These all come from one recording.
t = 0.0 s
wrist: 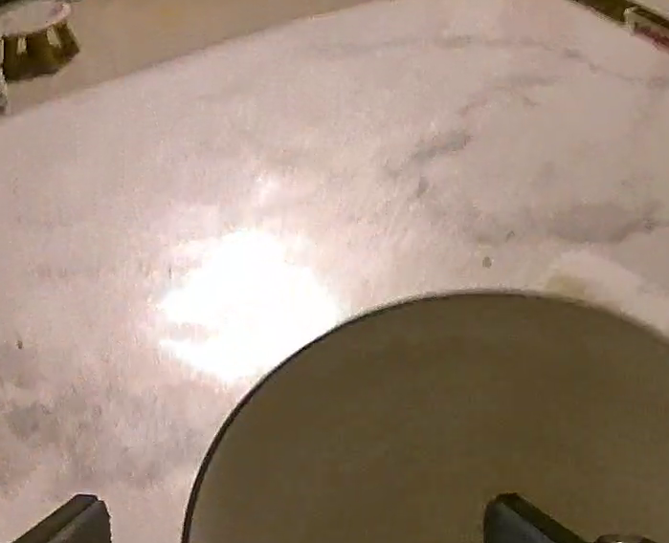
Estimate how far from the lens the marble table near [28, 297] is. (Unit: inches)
approx. 10.0 inches
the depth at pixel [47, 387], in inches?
approx. 8.7 inches
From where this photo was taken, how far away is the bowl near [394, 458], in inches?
approx. 4.9 inches
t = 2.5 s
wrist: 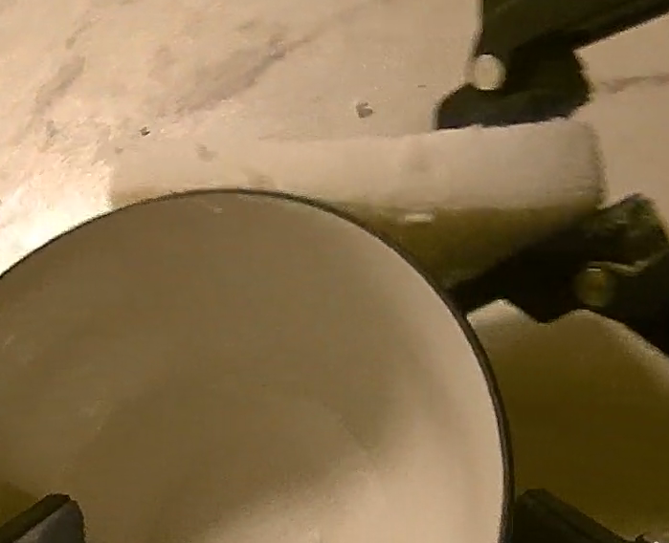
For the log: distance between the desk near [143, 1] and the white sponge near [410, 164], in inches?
approx. 9.0 inches
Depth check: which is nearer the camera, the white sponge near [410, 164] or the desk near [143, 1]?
the white sponge
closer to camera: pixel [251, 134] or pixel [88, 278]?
pixel [88, 278]
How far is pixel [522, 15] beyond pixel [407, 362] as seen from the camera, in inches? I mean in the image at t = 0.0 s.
approx. 12.9 inches
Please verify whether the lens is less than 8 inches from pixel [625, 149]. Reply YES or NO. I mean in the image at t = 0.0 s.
NO
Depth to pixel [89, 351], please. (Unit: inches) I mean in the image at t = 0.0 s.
approx. 9.1 inches
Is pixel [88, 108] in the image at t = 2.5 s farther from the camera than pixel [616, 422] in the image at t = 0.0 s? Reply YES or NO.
YES
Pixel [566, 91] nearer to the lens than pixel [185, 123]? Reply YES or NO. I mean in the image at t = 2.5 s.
YES
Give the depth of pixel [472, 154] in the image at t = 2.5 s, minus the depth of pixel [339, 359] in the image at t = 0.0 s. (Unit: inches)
0.9 inches
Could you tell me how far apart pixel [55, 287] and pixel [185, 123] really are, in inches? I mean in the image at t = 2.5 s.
approx. 5.2 inches
